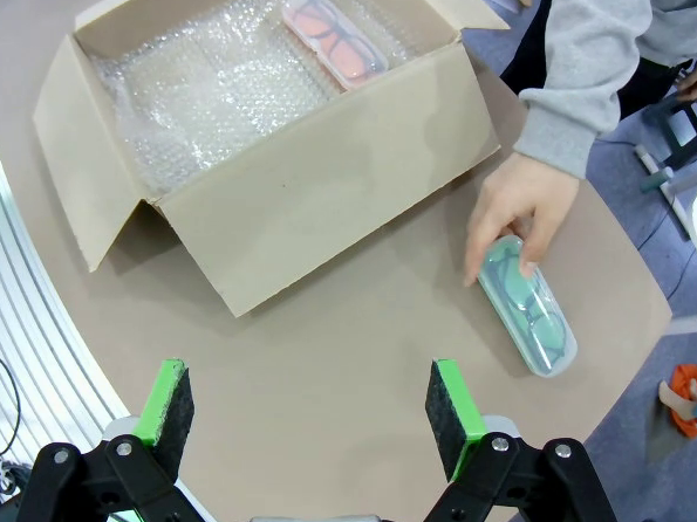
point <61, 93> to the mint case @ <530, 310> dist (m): 0.556
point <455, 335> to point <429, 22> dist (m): 0.349
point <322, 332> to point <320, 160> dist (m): 0.169
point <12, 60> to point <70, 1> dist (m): 0.131
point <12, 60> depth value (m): 0.447
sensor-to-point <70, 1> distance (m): 0.475
